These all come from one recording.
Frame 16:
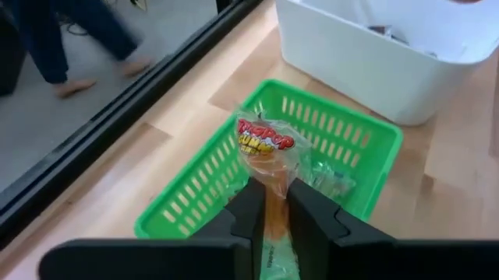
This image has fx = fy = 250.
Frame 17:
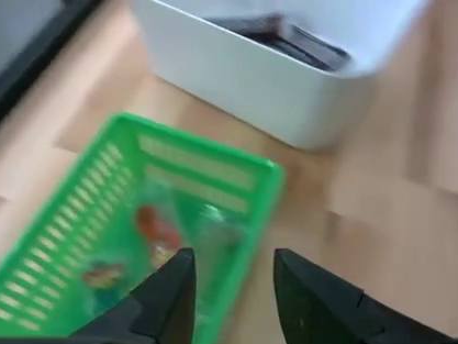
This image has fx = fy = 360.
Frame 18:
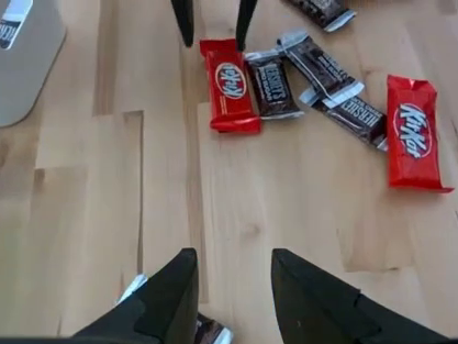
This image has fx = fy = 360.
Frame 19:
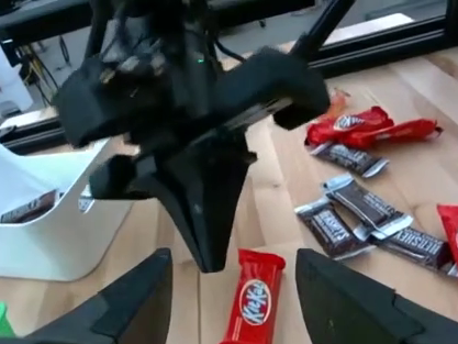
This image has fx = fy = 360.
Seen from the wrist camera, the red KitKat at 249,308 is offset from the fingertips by 21 mm to the right.
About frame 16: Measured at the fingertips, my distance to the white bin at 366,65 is 168 mm.
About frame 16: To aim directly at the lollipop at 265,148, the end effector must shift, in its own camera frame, up.
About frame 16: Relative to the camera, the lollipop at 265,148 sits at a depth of 97 mm.
